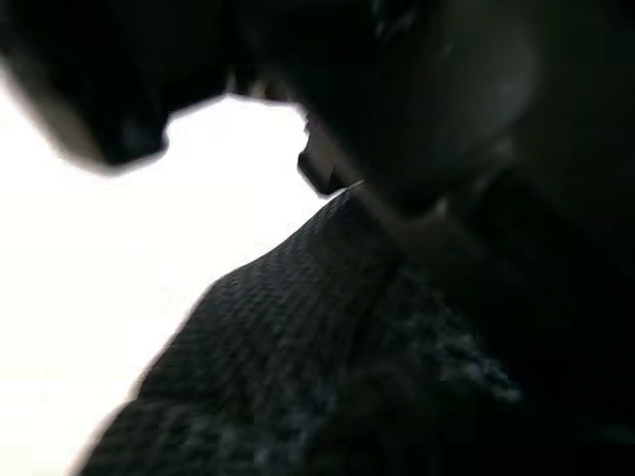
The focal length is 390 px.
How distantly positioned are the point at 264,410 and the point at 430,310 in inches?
1.26

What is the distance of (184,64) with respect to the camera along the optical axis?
0.208 ft

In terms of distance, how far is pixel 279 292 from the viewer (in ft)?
0.25

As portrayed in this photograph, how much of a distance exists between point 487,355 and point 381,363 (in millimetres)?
17

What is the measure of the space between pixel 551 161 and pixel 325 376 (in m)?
0.04

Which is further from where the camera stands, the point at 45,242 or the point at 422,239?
the point at 45,242

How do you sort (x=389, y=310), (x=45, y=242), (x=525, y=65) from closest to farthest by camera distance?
(x=525, y=65)
(x=389, y=310)
(x=45, y=242)

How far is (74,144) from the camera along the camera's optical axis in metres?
0.06

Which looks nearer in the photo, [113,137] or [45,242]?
[113,137]

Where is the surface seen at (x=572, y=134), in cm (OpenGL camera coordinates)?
(3.2, 1.3, -4.8)

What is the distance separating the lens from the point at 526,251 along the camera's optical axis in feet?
0.18

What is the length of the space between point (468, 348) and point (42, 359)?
0.17 meters

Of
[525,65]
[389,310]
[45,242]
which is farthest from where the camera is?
[45,242]

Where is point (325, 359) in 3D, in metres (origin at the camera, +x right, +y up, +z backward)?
(0.002, -0.020, -0.066)

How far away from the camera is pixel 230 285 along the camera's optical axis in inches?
3.27

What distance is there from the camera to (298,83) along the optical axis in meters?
0.06

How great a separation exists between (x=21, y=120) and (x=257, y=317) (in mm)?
147

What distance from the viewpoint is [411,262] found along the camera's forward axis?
7.1 centimetres

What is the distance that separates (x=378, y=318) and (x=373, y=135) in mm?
31

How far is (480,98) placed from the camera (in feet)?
0.17

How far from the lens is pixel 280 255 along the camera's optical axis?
0.09 meters

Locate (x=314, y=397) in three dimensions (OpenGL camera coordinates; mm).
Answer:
(0, -25, -61)
